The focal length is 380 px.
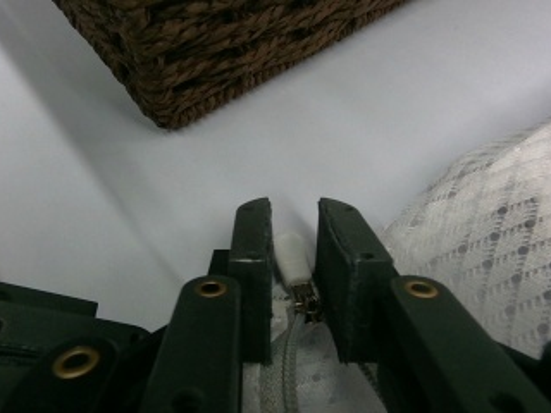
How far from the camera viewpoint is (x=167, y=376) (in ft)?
0.154

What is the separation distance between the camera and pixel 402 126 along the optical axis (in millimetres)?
135

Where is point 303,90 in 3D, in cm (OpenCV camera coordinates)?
(1.0, -4.3, 14.0)

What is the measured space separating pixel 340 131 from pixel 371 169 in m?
0.018

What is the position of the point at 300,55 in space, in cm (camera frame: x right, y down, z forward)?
(0.9, -5.5, 13.6)

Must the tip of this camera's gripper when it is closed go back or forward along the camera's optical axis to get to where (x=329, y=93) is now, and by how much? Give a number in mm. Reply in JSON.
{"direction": "forward", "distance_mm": 27}

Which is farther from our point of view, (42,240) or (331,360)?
(42,240)

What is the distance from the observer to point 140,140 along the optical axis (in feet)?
0.421

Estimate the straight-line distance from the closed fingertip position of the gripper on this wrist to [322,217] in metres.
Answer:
0.026

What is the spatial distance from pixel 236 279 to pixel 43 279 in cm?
7.2

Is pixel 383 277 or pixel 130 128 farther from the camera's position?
pixel 130 128

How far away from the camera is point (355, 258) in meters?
0.070

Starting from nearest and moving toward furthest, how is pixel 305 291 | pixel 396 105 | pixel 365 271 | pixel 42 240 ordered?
pixel 365 271
pixel 305 291
pixel 42 240
pixel 396 105

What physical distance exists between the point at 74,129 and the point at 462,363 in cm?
13.3

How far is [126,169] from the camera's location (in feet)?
0.404

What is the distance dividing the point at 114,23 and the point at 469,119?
0.121 meters

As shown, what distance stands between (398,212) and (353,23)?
74mm

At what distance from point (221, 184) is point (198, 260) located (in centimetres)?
2.6

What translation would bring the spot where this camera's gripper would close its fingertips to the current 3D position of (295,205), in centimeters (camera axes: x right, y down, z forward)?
(0.1, -0.7, 0.8)

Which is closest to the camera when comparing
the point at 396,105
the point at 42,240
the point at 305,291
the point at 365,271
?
the point at 365,271

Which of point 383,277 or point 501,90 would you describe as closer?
point 383,277

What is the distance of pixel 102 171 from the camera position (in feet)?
0.402

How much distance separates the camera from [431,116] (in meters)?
0.137

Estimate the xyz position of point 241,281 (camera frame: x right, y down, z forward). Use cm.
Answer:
(-0.6, 1.4, 7.0)

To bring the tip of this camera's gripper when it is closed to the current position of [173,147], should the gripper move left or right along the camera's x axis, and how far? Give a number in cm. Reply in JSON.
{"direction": "left", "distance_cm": 4.0}

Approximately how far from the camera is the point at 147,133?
13.0 cm

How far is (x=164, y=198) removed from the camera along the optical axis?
0.392 ft
